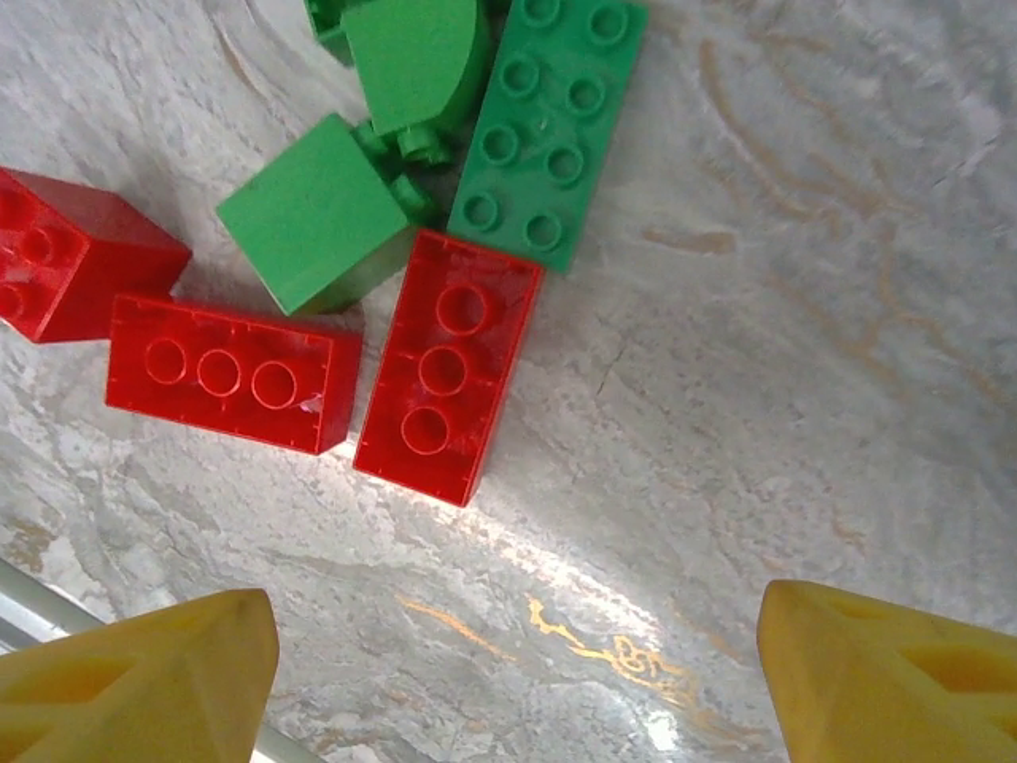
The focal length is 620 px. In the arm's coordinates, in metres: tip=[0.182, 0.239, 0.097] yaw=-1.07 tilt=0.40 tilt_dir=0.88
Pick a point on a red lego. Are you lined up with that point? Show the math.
Red lego: at (464, 309)
Where the gripper would land: (561, 483)
Offset right in the image ≈ -0.022 m
Offset up in the image ≈ 0.050 m
Image right, in the arm's axes = (cos(yaw), sin(yaw)) = (cos(-1.07), sin(-1.07)) = (0.480, -0.877)
Image up, in the arm's axes = (-sin(yaw), cos(yaw)) = (0.877, 0.480)
Move = offset right × image right + offset up × image up = -0.022 × (0.480, -0.877) + 0.050 × (0.877, 0.480) = (0.033, 0.043) m
Goal = tip + move = (0.182, 0.239) + (0.033, 0.043) = (0.215, 0.282) m
Distance to move = √(0.033² + 0.043²) = 0.054 m
Lined up (within 0.02 m)? 0.054 ≥ 0.02, so no
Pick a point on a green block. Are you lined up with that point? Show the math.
Green block: at (569, 51)
Where the gripper would land: (561, 483)
Offset right in the image ≈ 0.006 m
Offset up in the image ≈ 0.109 m
Image right, in the arm's axes = (cos(yaw), sin(yaw)) = (cos(-1.07), sin(-1.07)) = (0.480, -0.877)
Image up, in the arm's axes = (-sin(yaw), cos(yaw)) = (0.877, 0.480)
Move = offset right × image right + offset up × image up = 0.006 × (0.480, -0.877) + 0.109 × (0.877, 0.480) = (0.098, 0.047) m
Goal = tip + move = (0.182, 0.239) + (0.098, 0.047) = (0.280, 0.286) m
Distance to move = √(0.098² + 0.047²) = 0.109 m
Lined up (within 0.02 m)? 0.109 ≥ 0.02, so no
